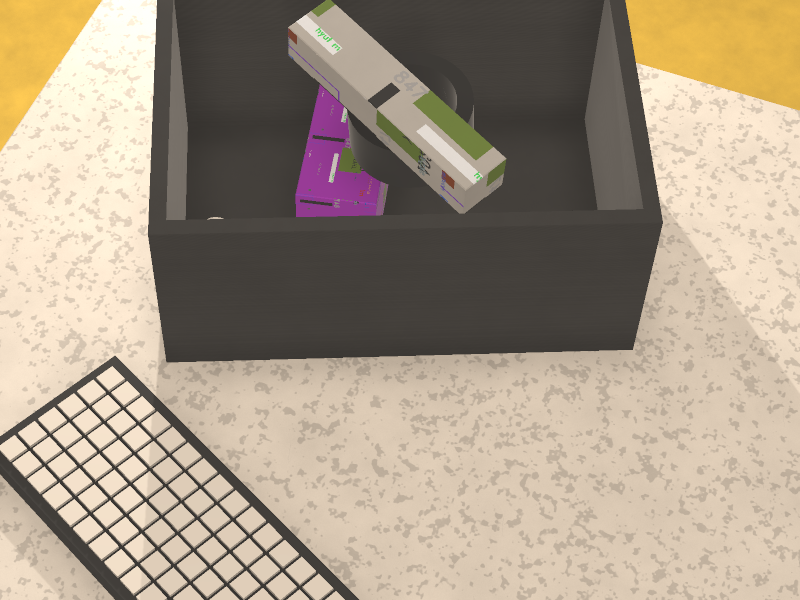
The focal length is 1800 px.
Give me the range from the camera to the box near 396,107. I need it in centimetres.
140 cm

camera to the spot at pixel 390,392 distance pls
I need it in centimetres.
144 cm

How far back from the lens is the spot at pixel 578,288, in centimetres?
140 cm

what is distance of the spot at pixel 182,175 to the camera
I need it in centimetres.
151 cm

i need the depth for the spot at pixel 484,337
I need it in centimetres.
145 cm

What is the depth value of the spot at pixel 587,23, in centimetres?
151 cm

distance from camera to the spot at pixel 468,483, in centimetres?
140 cm

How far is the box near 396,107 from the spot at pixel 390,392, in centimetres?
23 cm

